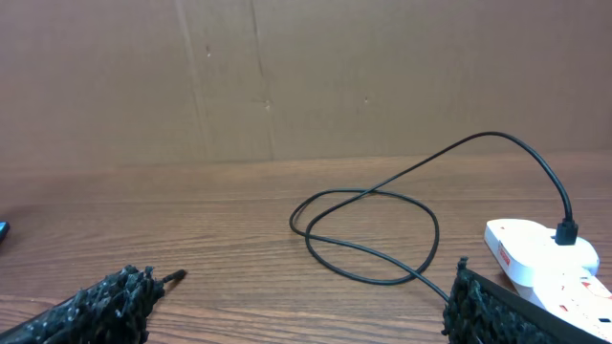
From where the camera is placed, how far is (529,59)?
0.525 meters

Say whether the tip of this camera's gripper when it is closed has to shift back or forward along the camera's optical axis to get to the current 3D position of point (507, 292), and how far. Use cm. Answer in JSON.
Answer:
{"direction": "back", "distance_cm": 2.1}

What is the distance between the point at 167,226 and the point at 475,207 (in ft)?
1.482

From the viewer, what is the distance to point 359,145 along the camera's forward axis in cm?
62.6

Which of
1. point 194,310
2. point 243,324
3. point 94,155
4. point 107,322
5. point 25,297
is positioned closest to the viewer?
point 107,322

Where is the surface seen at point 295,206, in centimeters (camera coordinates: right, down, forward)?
(-1.3, 5.6, 48.5)

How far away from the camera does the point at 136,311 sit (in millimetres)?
85

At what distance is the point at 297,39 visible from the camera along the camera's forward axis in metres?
0.563

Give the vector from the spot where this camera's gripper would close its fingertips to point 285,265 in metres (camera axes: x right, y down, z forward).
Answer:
(-0.021, 0.077, 0.274)

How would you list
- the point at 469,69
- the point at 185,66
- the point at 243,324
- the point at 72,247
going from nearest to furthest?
the point at 243,324, the point at 72,247, the point at 469,69, the point at 185,66

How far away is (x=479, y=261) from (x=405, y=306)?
0.361ft

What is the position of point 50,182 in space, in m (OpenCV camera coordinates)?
(-0.557, 0.025, 0.676)

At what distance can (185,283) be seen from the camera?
1.176 ft

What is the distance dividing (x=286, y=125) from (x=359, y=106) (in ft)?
0.488

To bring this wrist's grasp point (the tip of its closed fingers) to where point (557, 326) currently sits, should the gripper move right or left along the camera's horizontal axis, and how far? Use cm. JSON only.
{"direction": "right", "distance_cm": 5.0}

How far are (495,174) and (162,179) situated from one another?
62.0 cm

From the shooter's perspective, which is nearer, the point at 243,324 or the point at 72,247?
the point at 243,324

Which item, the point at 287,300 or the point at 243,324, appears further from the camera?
the point at 287,300

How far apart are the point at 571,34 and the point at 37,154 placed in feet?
3.684

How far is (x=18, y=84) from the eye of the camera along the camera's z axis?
0.677m

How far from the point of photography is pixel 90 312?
0.068 meters

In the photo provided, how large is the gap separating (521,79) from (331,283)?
1.624ft

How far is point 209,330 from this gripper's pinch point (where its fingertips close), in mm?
253

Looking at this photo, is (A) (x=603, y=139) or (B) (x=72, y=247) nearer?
(B) (x=72, y=247)

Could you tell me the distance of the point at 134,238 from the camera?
1.473 feet

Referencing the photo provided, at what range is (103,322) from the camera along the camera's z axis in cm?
7.2

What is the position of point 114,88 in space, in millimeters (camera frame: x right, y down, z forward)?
(-398, -174, 649)
